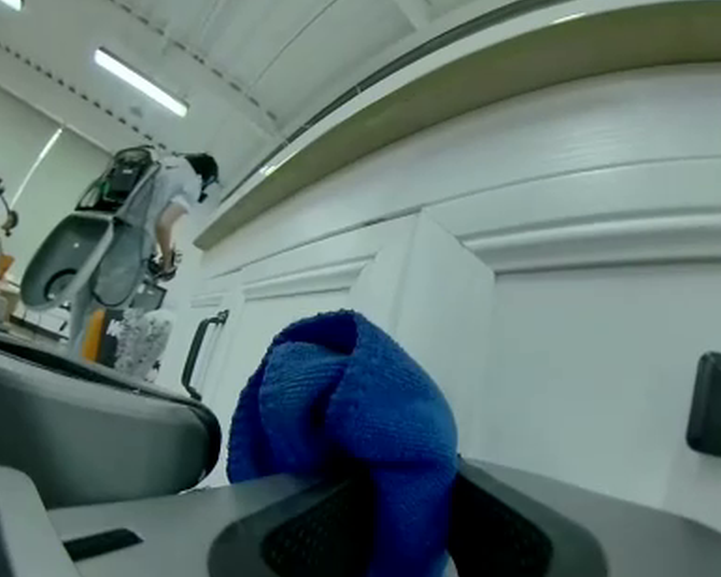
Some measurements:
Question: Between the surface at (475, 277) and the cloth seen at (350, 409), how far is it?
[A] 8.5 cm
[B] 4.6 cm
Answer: A

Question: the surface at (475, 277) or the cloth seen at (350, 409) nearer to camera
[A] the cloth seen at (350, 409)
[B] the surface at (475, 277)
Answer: A

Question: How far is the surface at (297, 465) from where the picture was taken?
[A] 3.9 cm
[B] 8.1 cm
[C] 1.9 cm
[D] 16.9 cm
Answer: B

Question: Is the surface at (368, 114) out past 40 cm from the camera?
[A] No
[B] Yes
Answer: A

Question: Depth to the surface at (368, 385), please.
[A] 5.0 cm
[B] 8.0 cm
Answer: B

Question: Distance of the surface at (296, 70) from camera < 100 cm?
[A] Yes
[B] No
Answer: B

